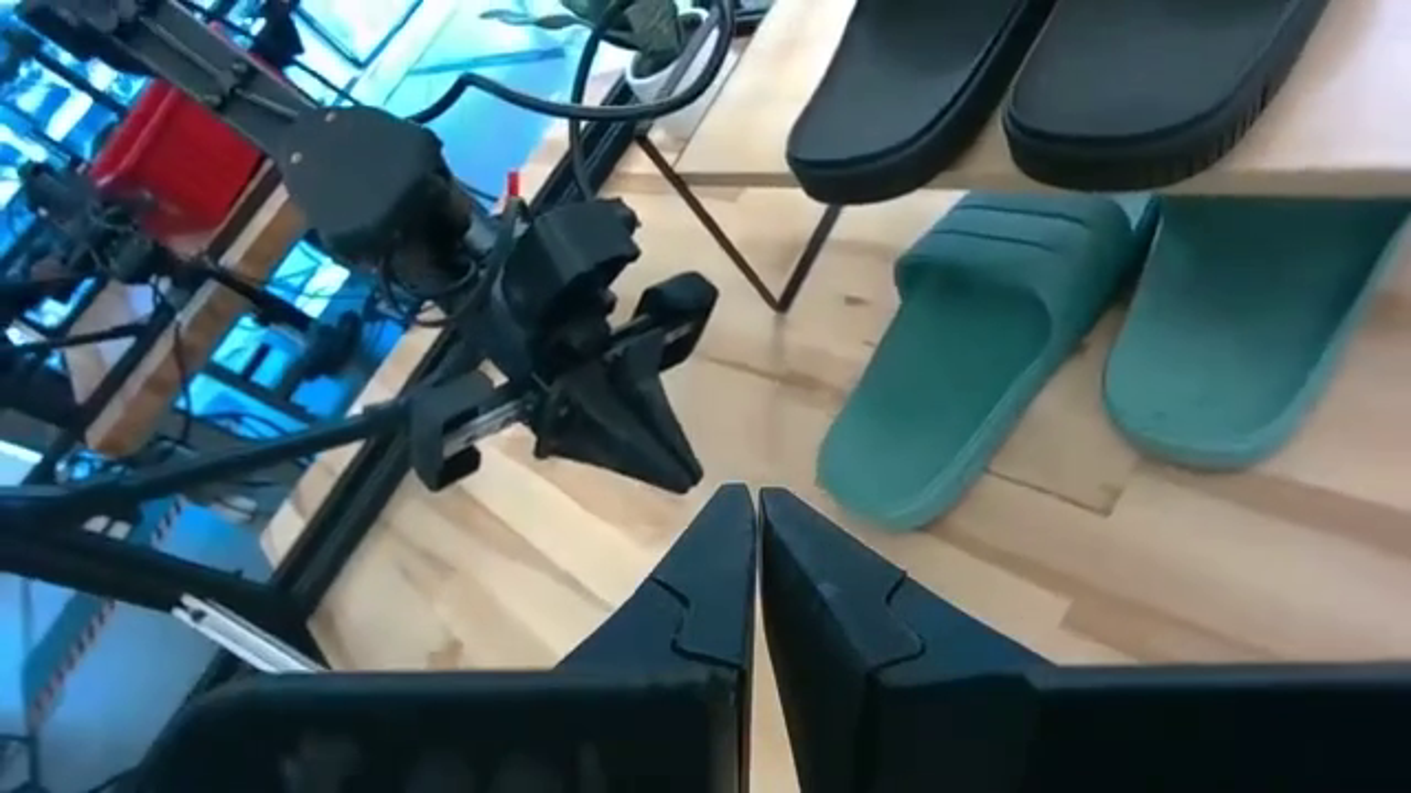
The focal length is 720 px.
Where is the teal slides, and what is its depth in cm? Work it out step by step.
Location: (982, 355)
Edge pixels: (895, 277), (1039, 387)
Apparent size = √((1039 − 895)² + (387 − 277)²) = 181 px
Actual size ≈ 10.2 cm
Distance = focal length × actual size ÷ apparent size = 720 × 10.2 ÷ 181 = 40.6 cm
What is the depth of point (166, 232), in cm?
157.2
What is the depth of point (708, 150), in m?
0.410
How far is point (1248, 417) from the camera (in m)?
0.312
